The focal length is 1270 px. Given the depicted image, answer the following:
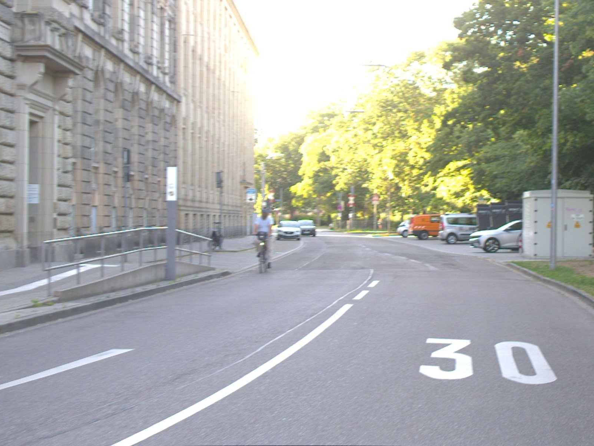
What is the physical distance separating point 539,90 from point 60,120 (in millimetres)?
19713

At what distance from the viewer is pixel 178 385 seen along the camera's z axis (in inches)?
435

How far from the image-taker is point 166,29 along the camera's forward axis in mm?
53026

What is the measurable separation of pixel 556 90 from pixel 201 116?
81.6ft

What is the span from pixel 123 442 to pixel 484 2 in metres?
44.3

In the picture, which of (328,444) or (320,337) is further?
(320,337)

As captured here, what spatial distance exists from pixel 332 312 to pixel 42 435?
36.2ft

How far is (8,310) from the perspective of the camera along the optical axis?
17.9 meters

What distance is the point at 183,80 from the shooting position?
59052mm

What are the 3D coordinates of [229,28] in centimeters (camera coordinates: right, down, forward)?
(-417, -1202, 7905)

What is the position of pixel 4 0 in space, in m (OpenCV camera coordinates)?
(-5.70, -4.30, 24.71)

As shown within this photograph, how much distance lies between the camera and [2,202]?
24528mm

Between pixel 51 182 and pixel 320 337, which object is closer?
pixel 320 337

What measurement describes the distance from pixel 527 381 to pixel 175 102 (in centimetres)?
4444

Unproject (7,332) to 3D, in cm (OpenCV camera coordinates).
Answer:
(-365, 137, 1602)

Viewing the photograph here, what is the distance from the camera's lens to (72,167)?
3085 centimetres

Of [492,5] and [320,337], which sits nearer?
[320,337]

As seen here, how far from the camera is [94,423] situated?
9.01 m

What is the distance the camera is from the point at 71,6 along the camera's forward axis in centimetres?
3068

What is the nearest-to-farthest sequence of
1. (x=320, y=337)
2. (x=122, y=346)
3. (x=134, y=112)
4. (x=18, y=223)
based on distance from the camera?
(x=122, y=346)
(x=320, y=337)
(x=18, y=223)
(x=134, y=112)

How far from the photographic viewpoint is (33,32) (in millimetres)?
26252

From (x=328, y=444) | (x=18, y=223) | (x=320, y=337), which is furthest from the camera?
(x=18, y=223)

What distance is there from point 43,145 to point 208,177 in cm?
4061
